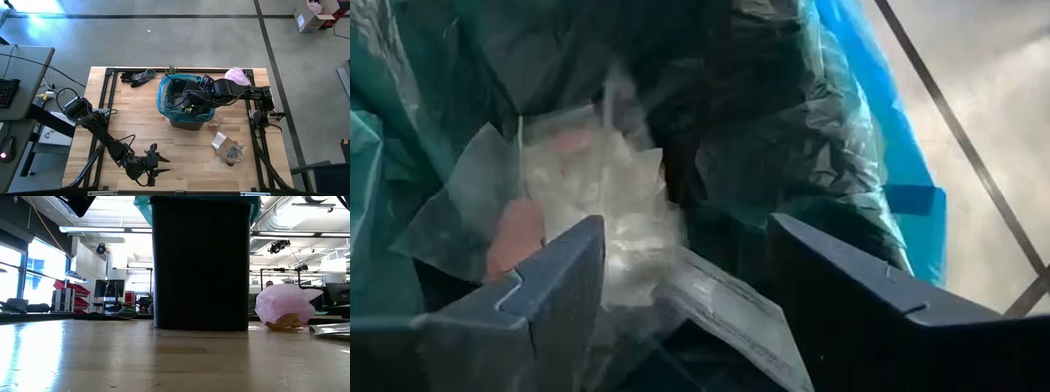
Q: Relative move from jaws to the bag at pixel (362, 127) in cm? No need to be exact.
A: 8cm to the left, 3cm up, 0cm back
